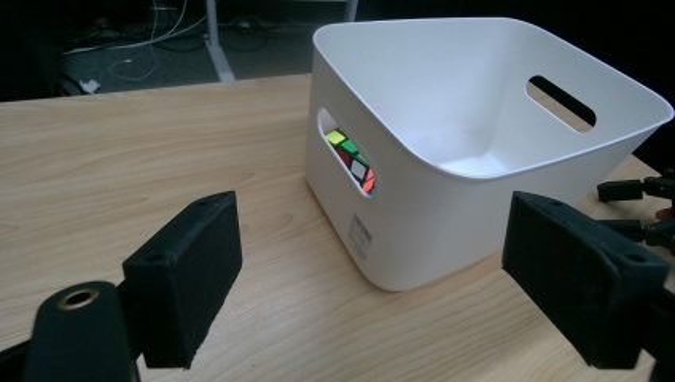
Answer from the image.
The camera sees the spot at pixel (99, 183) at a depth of 0.313 m.
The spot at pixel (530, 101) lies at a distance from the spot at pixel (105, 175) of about 0.439 m.
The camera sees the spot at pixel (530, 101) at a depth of 0.375 m.
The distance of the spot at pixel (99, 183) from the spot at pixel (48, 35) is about 1.553 m.
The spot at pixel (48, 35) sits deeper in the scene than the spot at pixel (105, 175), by 1.058 m.
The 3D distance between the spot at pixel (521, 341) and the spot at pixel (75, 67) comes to 1.855 m.
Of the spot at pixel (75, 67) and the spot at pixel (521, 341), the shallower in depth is the spot at pixel (521, 341).
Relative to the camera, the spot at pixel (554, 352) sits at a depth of 0.276 m.
